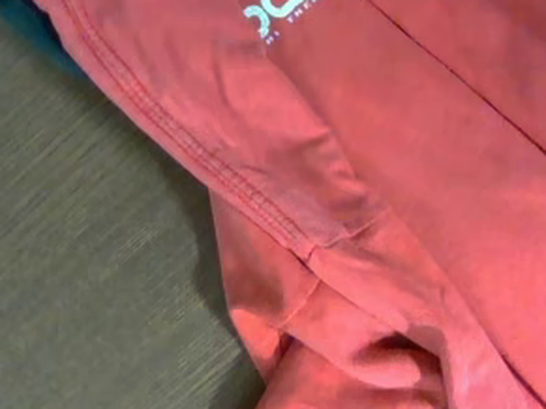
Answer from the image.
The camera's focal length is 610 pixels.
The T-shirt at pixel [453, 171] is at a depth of 0.259 metres.
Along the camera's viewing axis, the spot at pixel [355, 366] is 0.262 metres out.
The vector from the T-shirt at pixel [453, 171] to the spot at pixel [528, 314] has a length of 0.068 metres.
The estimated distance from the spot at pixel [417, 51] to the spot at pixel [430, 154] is 0.043 metres.
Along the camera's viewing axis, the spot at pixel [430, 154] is 0.258 metres out.
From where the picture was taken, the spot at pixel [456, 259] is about 0.262 metres away.
